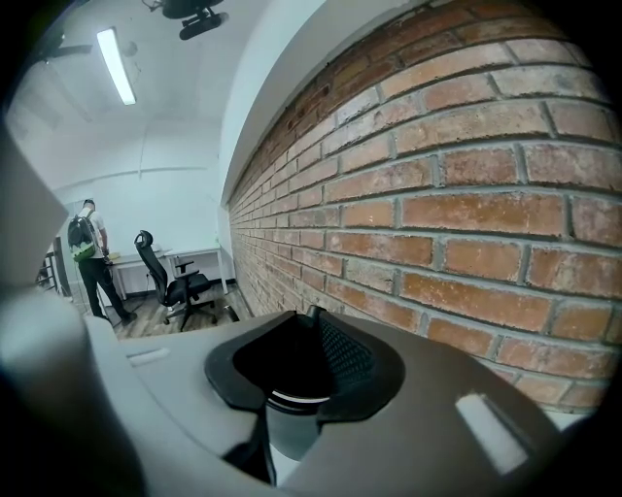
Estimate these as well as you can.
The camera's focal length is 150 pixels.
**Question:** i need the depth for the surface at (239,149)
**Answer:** ~639 millimeters.

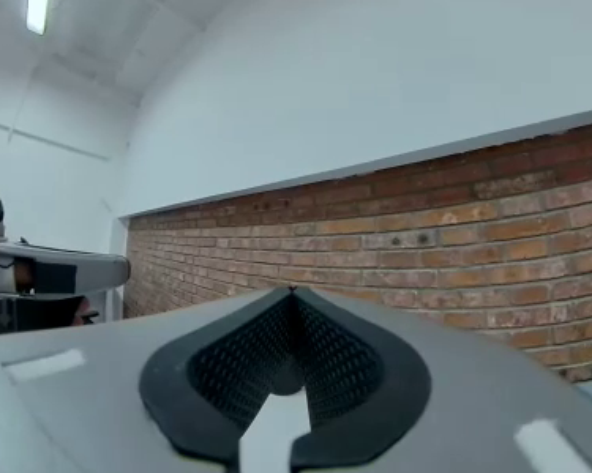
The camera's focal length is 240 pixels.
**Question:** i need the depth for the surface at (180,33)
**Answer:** ~1604 millimeters.

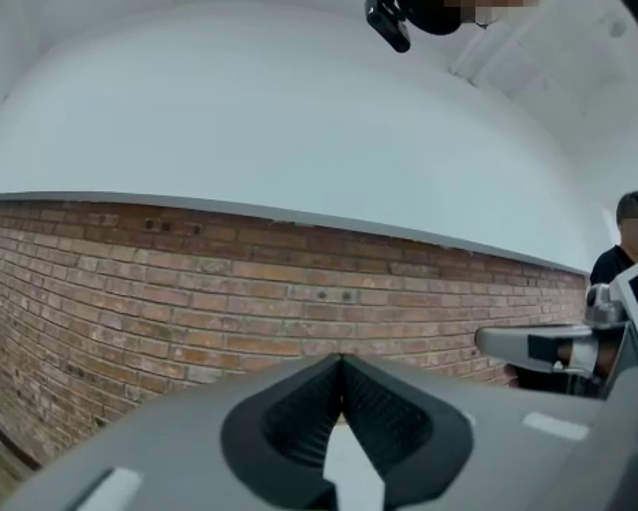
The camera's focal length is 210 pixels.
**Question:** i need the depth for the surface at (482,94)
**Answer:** ~1017 millimeters.

